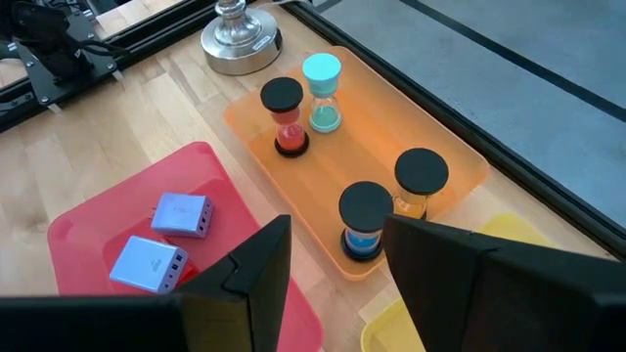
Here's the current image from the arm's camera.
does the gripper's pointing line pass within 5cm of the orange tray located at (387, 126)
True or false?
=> false
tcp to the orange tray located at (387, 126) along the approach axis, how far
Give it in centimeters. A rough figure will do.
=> 33cm
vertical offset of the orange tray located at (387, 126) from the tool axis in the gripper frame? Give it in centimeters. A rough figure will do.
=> 3cm down
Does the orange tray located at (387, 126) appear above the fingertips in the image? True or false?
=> true
